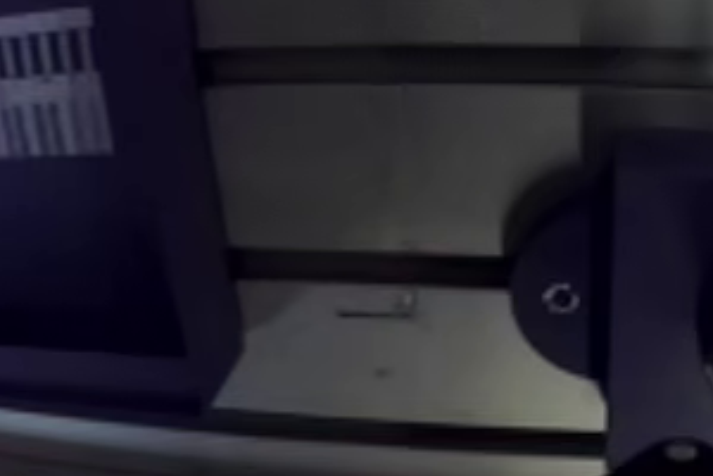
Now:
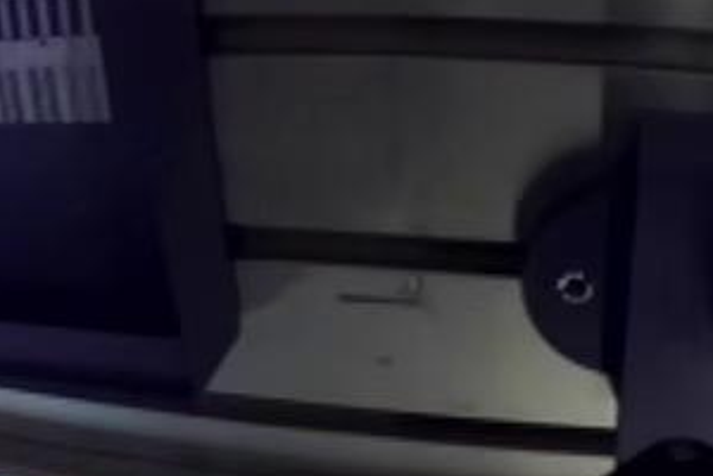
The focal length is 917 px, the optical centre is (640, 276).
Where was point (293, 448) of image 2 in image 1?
[298, 460]
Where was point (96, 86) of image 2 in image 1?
[98, 119]
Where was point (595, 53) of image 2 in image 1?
[576, 74]
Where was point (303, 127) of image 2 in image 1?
[297, 152]
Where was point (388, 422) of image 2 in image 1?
[389, 432]
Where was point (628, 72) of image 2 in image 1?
[605, 91]
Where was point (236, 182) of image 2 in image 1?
[235, 206]
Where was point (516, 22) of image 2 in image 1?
[497, 46]
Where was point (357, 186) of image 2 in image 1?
[351, 207]
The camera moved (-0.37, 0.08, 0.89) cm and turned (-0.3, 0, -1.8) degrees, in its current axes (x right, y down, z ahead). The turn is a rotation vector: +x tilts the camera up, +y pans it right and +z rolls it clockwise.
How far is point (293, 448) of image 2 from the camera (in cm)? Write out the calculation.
Same point in image 1: (298, 460)
Lens distortion: too large to triangulate
Estimated depth ≈ 23.3 cm
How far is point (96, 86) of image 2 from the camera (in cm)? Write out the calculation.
Same point in image 1: (98, 119)
Lens distortion: too large to triangulate
Estimated depth ≈ 17.2 cm
